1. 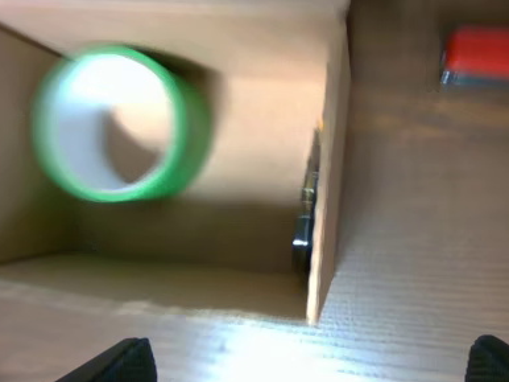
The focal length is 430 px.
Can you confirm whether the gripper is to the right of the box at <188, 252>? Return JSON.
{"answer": true}
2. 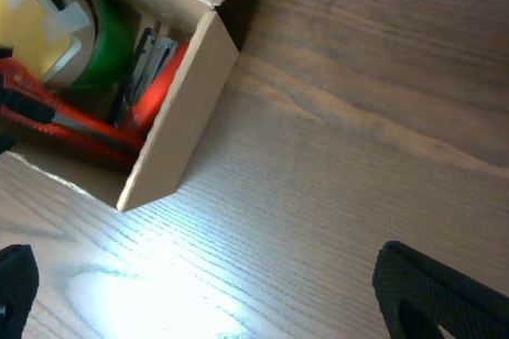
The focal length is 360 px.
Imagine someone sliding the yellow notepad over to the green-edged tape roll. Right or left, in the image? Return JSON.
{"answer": "right"}
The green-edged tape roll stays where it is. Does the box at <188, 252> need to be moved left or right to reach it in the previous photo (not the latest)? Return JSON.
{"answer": "left"}
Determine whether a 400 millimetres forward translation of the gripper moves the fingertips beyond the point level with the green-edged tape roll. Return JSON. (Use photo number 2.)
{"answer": true}
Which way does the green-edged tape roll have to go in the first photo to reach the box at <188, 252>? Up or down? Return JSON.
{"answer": "down"}
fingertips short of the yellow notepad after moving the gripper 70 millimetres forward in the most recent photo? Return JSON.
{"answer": true}
